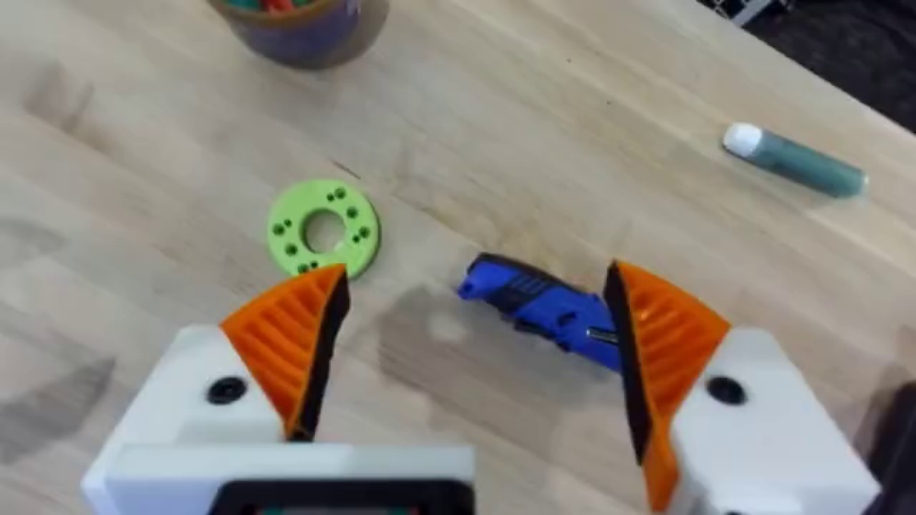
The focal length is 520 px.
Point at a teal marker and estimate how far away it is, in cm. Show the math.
Position in the image: (796, 159)
Opposite edges: (725, 133), (863, 189)
Size in the image = √((863 − 725)² + (189 − 133)²) = 149 px
Actual size ≈ 13.7 cm
Distance from the camera = focal length × actual size ÷ size in the image = 520 × 13.7 ÷ 149 = 47.8 cm
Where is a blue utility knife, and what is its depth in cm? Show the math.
Position in the image: (537, 308)
Opposite edges: (536, 333), (559, 281)
Size in the image = √((559 − 536)² + (333 − 281)²) = 57 px
Actual size ≈ 4.8 cm
Distance from the camera = focal length × actual size ÷ size in the image = 520 × 4.8 ÷ 57 = 43.8 cm
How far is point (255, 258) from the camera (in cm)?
44.1
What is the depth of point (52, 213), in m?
0.426
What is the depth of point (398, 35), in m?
0.471
